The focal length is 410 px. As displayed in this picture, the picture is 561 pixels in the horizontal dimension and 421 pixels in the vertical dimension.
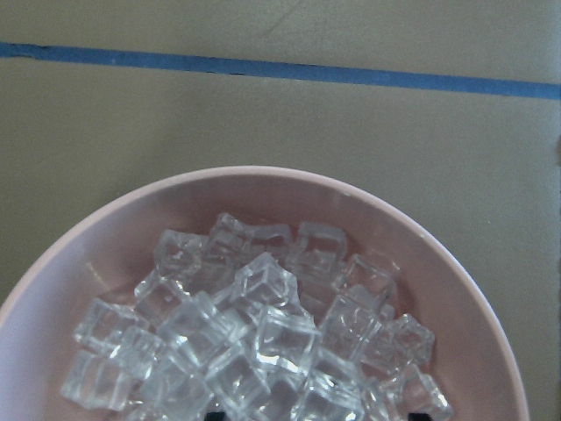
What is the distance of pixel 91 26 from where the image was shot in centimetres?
25.6

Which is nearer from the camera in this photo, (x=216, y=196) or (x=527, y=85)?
(x=216, y=196)

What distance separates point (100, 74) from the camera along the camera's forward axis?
0.253 m

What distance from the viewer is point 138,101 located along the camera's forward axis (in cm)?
25.2

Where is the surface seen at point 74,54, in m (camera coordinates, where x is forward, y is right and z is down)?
(0.254, -0.130, -0.097)

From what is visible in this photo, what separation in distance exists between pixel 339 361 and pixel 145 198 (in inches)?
4.41

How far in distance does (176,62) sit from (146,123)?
0.140ft

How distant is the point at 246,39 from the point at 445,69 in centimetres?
12.9

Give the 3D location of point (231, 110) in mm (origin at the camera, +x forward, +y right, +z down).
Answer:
(253, -31, -61)

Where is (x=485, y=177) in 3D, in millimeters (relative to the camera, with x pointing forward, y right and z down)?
(254, 128, -20)

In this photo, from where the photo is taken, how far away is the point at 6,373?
15.3 centimetres

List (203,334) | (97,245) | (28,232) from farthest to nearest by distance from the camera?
1. (28,232)
2. (203,334)
3. (97,245)

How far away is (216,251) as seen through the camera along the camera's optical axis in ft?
0.649

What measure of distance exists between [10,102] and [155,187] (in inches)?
6.66

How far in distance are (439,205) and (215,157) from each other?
0.142 metres

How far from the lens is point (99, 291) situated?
18.8cm

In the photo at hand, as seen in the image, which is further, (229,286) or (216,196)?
(229,286)

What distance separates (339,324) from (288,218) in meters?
0.054

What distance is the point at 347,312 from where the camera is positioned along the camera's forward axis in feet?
0.617

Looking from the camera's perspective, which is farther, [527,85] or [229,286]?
[527,85]

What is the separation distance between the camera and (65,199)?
24.6cm

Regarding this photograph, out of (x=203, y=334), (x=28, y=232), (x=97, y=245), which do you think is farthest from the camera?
(x=28, y=232)

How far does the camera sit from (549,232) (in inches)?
9.92
